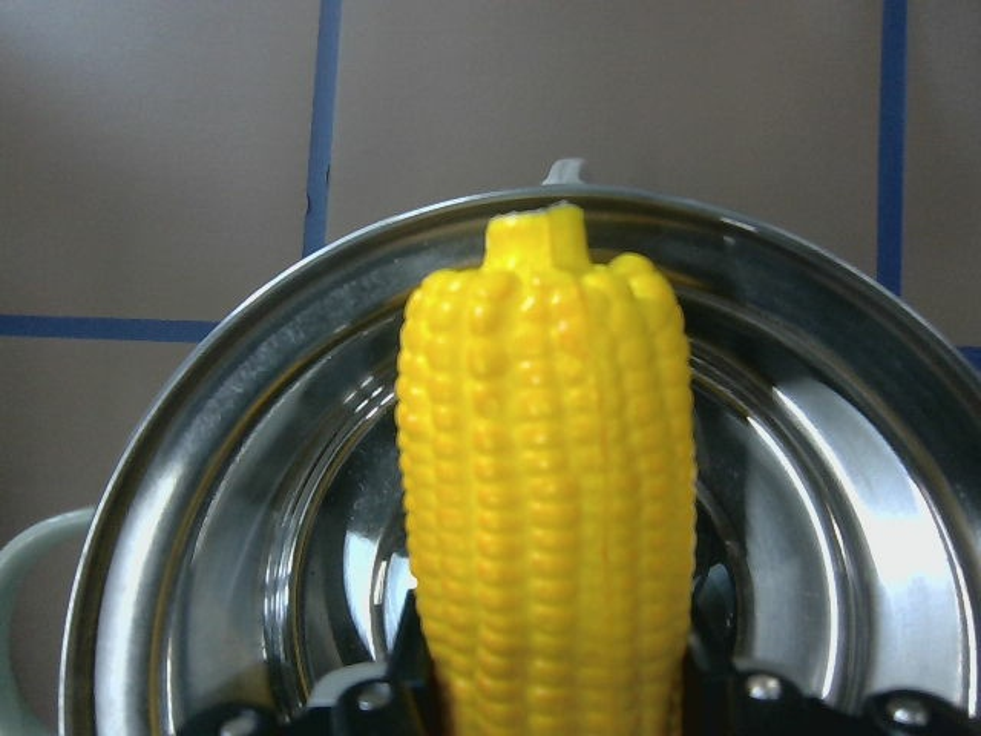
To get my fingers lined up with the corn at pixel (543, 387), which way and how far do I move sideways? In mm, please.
Left: 3 mm.
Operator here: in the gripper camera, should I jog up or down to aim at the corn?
Up.
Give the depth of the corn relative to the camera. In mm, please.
121 mm.
